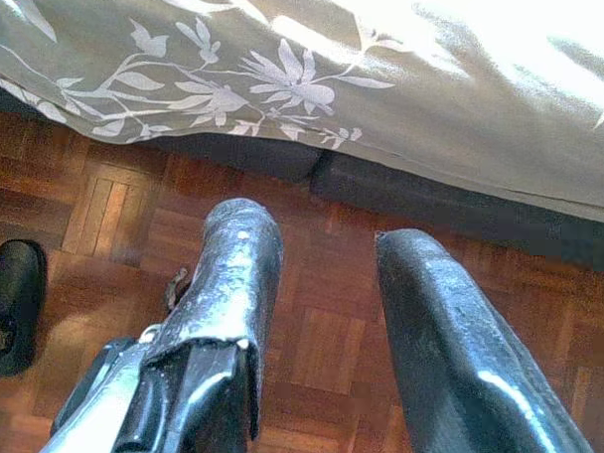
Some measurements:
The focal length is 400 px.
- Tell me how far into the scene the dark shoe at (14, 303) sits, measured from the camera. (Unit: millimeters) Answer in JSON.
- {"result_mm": 635}
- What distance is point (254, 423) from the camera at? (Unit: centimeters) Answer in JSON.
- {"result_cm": 6.5}
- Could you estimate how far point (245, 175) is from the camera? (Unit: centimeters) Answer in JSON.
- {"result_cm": 69.9}
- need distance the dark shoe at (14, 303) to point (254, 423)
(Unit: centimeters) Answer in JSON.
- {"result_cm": 73.4}
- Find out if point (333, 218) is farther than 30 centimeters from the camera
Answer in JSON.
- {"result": true}
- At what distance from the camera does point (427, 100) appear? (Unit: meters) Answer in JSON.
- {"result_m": 0.323}
